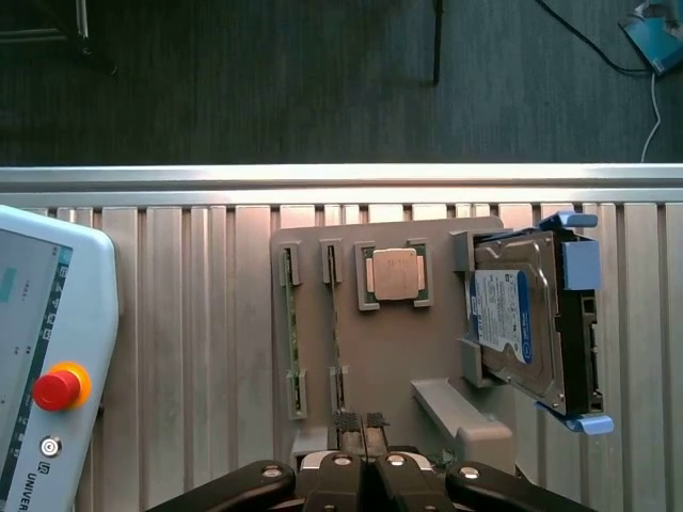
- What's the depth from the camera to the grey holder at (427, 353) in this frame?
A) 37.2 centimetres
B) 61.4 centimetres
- A
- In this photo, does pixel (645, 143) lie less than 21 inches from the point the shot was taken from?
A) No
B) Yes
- A
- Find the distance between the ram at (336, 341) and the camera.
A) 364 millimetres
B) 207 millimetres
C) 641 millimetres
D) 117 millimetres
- A
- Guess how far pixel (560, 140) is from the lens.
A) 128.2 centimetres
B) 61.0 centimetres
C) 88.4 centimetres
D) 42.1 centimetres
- A
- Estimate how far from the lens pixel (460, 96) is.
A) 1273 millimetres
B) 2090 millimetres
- A
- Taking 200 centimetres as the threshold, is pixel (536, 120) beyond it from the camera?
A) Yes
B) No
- B
